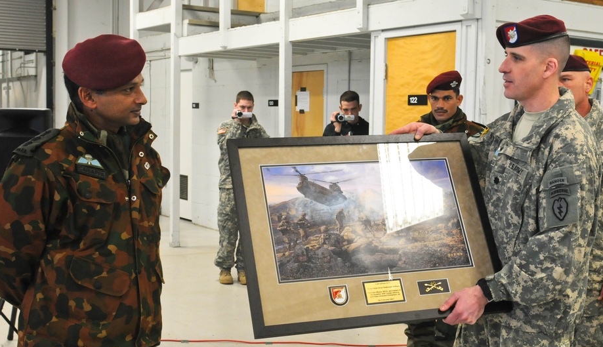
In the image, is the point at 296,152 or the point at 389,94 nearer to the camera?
the point at 296,152

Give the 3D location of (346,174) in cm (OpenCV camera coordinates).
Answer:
(14, 0, 203)

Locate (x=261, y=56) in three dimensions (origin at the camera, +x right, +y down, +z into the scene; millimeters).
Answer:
(-499, -1458, 7971)

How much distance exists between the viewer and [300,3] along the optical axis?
762 cm

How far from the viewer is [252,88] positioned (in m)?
8.38

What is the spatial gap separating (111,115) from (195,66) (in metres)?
7.70

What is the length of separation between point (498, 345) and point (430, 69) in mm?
2962

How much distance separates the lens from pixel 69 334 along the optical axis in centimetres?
183

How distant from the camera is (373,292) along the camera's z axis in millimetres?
1868

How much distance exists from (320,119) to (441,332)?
13.9 ft

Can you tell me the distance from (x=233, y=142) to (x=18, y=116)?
9.19 ft

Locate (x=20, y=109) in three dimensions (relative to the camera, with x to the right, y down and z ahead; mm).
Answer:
(-1816, -411, 4125)

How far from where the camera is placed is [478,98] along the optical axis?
430cm

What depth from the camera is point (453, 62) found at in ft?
14.6

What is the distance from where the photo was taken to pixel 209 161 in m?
9.12

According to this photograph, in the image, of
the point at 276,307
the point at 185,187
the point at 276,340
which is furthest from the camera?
the point at 185,187

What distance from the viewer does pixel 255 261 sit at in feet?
5.93

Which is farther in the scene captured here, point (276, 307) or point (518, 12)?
point (518, 12)

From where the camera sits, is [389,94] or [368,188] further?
[389,94]

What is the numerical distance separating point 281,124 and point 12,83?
10.8m

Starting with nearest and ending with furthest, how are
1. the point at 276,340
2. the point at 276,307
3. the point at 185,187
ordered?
the point at 276,307 < the point at 276,340 < the point at 185,187

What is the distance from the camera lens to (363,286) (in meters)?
1.87

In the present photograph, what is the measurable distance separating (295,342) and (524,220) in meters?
2.80
